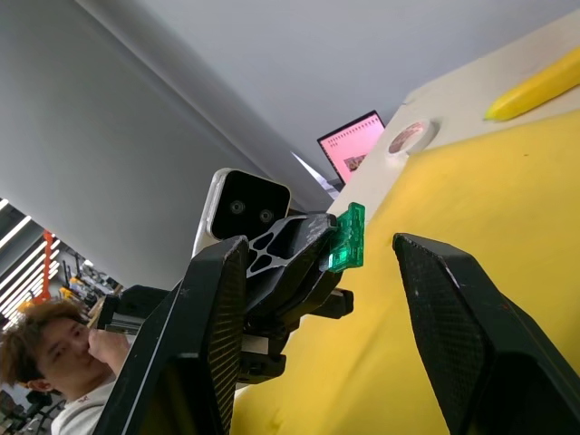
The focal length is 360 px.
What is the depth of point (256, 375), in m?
0.14
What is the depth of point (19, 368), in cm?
87.5
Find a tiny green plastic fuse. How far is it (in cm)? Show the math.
Pixel: (346, 239)
Endpoints: (345, 269), (348, 208)
Apparent span = √((348 − 345)² + (269 − 208)²) = 61 px
Actual span ≈ 1.7 cm
Distance = focal length × actual span ÷ apparent span = 360 × 1.7 ÷ 61 = 10.0 cm
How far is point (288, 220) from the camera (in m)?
0.12
